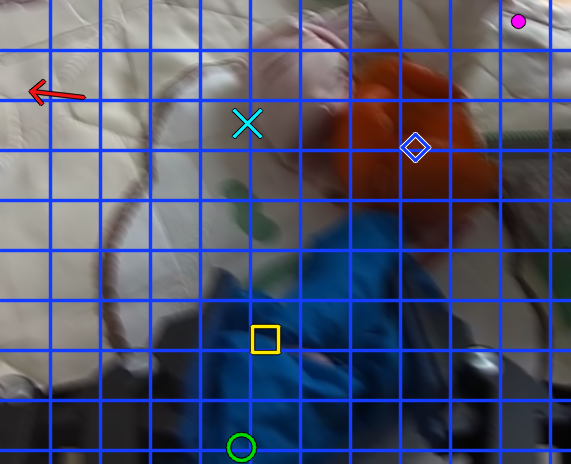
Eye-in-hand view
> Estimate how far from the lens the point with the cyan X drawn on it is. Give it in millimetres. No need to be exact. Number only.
164
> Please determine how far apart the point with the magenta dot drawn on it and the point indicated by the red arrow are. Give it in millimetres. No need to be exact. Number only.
290
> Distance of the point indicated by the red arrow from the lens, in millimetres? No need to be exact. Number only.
168
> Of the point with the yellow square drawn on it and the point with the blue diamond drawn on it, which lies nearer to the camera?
point with the yellow square drawn on it
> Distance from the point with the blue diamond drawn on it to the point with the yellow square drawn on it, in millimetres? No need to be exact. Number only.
70
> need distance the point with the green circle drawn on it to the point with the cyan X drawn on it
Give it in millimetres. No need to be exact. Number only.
121
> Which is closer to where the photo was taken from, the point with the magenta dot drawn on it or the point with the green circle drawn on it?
point with the green circle drawn on it
